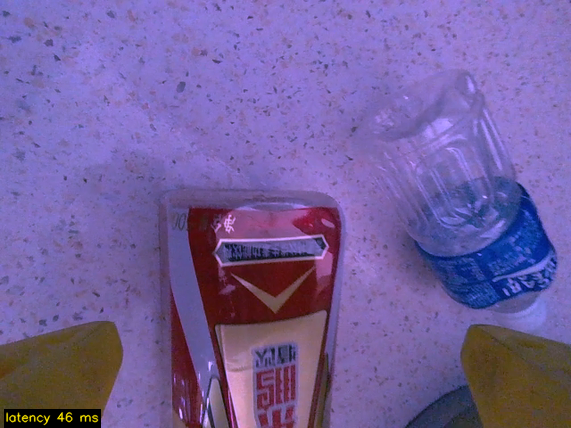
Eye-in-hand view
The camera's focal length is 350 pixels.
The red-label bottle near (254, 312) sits 2.0 centimetres from the gripper's fingertips.
